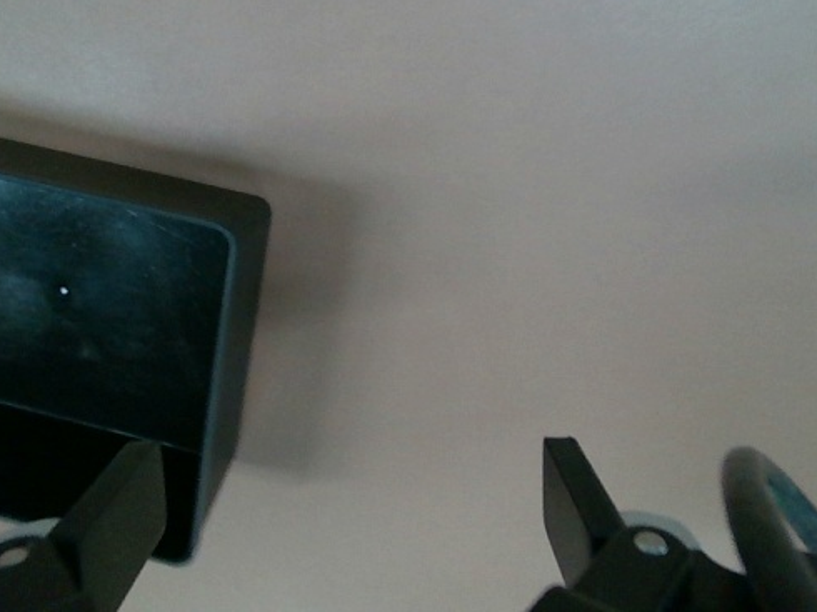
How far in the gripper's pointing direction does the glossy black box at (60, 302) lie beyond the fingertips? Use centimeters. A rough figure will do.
32 centimeters
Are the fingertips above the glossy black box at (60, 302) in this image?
no
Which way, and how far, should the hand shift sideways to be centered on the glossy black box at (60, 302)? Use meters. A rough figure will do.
left by 0.24 meters
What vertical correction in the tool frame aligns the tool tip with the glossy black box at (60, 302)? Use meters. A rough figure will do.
down by 0.05 meters
